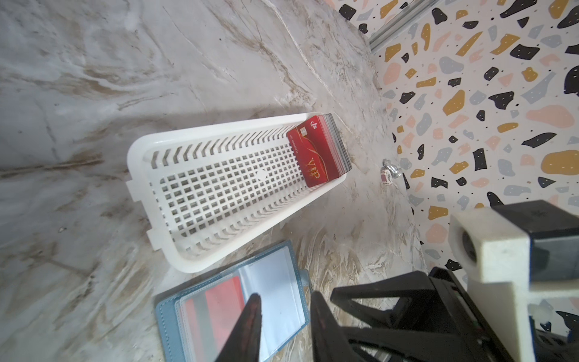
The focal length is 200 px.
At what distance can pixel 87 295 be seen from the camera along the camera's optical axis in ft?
0.479

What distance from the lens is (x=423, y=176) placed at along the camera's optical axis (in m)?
0.636

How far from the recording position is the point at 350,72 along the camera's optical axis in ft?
1.676

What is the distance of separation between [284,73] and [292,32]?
0.327 feet

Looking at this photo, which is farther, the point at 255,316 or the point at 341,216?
the point at 341,216

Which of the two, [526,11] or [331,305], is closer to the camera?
[331,305]

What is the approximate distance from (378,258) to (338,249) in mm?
137

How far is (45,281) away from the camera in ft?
0.443

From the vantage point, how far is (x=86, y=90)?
16.9 cm

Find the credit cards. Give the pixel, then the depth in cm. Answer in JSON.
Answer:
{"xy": [317, 152], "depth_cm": 29.0}

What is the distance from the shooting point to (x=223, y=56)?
0.872 ft

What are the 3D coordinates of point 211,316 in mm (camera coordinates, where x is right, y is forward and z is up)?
(-68, 187, -108)

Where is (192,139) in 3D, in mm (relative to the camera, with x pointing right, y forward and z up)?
(-82, 179, 41)

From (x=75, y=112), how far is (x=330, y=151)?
0.258 m

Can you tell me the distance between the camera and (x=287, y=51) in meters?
0.357

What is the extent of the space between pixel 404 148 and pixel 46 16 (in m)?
0.766

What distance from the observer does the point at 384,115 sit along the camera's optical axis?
0.600 meters

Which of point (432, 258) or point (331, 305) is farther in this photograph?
point (432, 258)
